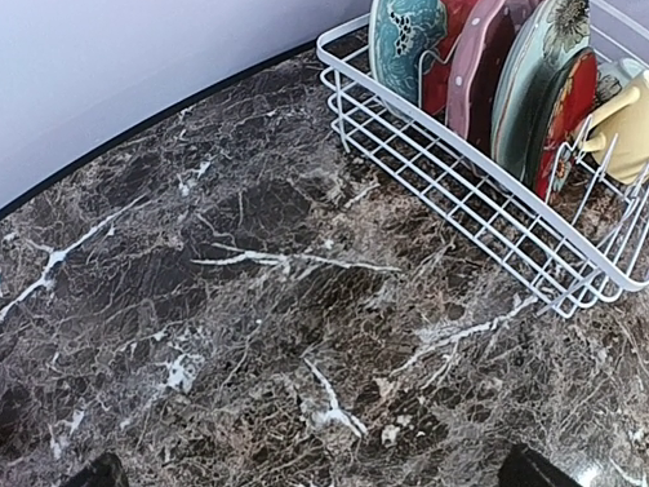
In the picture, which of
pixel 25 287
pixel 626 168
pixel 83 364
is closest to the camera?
pixel 83 364

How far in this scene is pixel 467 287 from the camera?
13.93 inches

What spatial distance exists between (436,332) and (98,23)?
401mm

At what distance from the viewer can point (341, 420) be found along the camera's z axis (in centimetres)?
29.6

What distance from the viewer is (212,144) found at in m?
0.419

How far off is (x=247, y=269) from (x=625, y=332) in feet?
1.130

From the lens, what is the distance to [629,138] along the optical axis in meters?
0.352

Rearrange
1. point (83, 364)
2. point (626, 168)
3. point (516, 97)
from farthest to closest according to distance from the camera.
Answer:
1. point (626, 168)
2. point (83, 364)
3. point (516, 97)

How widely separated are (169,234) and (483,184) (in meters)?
0.294

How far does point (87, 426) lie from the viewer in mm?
278

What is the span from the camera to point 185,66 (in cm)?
44.2

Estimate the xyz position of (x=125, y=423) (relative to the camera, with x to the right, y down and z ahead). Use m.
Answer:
(-0.144, 0.131, 0.283)

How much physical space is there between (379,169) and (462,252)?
0.359 feet

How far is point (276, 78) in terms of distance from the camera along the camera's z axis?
0.474 metres

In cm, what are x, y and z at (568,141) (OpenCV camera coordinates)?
(22.1, -9.2, 35.3)

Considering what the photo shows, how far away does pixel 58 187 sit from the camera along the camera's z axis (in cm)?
38.6

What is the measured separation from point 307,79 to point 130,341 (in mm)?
332

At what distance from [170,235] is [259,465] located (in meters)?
0.202

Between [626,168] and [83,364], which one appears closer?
[83,364]

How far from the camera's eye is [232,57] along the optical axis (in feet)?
1.568

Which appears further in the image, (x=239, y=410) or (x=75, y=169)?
(x=75, y=169)

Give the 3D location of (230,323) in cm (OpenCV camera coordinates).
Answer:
(-7.2, 6.1, 32.9)

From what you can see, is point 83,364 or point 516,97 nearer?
point 516,97
